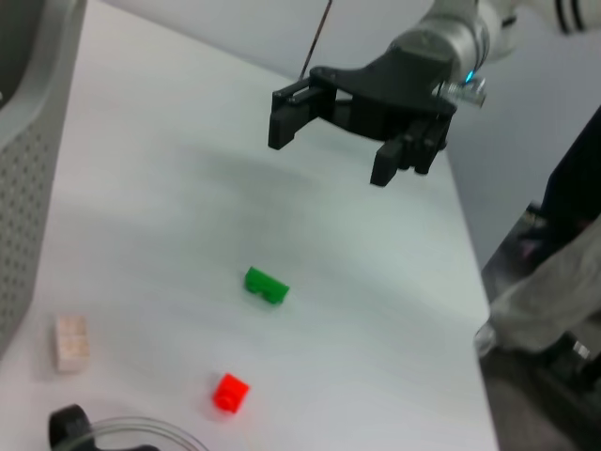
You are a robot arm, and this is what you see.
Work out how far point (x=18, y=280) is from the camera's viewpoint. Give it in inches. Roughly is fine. 11 inches.
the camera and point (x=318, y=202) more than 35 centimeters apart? Yes.
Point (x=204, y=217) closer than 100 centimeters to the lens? Yes.
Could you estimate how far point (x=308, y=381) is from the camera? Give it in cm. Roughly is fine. 36 centimeters.
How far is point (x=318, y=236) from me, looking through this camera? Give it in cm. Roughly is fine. 50 centimeters.
